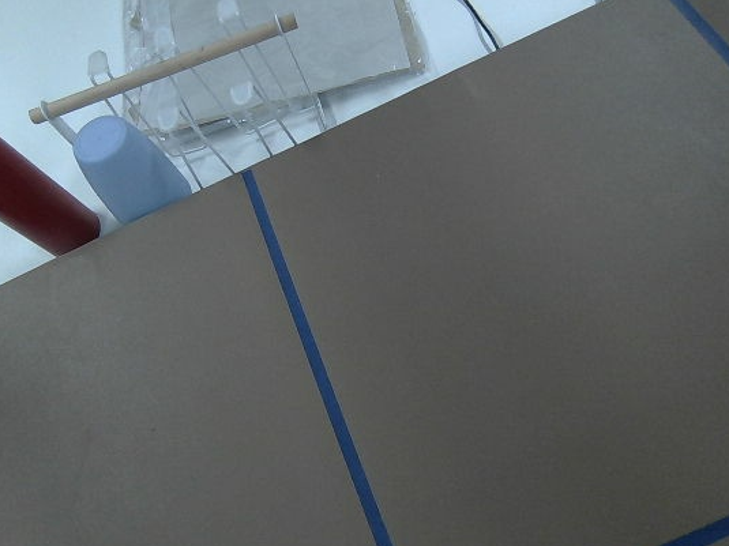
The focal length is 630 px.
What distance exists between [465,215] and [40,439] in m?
0.392

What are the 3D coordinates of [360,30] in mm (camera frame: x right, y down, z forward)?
(-5, -282, 733)

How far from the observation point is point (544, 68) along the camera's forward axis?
1.806 ft

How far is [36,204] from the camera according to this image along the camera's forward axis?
2.038 feet

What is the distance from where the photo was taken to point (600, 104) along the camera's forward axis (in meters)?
0.527

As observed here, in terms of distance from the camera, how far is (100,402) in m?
0.516

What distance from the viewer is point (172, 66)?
21.68 inches

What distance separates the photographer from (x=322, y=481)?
45.6cm

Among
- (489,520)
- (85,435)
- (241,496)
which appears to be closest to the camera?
(489,520)

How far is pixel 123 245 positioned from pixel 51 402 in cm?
14.7

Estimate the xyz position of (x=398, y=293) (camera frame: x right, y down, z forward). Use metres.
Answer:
(0.027, 0.016, 0.500)

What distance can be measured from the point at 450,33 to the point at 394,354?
41.5cm

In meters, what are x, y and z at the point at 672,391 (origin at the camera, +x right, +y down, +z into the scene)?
(0.207, 0.080, 0.433)

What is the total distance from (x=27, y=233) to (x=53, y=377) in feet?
0.623

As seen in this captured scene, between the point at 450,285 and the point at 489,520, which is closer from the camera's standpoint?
the point at 489,520

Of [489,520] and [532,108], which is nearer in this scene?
[489,520]

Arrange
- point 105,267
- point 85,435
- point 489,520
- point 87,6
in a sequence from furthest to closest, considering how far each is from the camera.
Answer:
1. point 87,6
2. point 105,267
3. point 85,435
4. point 489,520

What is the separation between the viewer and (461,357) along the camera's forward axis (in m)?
0.471

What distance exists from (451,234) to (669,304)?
16.4cm

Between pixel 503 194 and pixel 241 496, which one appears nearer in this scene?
pixel 241 496

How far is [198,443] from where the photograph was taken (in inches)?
19.14

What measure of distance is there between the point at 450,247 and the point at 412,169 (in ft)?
0.264

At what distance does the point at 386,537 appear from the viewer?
0.434 meters
